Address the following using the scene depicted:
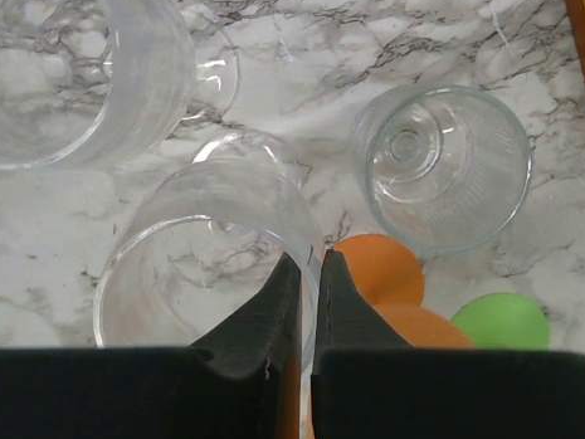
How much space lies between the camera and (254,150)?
30.2 cm

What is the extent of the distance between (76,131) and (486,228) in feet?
0.787

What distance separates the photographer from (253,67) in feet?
0.950

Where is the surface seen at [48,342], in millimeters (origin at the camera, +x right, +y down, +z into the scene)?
(-160, 81, 341)

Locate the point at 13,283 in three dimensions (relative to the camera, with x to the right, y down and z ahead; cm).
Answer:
(-17.7, 4.0, 33.0)

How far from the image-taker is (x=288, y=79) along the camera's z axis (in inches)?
11.45

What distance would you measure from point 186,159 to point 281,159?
0.057 m

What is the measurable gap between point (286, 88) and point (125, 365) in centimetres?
27.2

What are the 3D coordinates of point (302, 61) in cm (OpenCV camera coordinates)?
(0.6, -9.3, 28.8)

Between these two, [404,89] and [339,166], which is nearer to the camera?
[404,89]

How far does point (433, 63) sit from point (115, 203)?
21.2 centimetres

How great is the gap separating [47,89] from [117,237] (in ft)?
0.315

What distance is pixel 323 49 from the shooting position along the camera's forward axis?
285mm

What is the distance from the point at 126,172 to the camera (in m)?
0.309

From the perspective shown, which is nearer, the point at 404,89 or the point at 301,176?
the point at 404,89

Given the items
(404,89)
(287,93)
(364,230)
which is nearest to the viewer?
(404,89)

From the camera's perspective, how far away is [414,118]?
27.8cm

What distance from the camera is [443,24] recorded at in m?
0.279

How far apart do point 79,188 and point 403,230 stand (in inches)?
8.20

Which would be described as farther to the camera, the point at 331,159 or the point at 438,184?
the point at 331,159

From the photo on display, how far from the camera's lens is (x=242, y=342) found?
0.271 feet

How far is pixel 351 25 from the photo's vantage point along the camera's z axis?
0.281m

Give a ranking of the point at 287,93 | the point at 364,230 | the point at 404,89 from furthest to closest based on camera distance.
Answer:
the point at 364,230 → the point at 287,93 → the point at 404,89
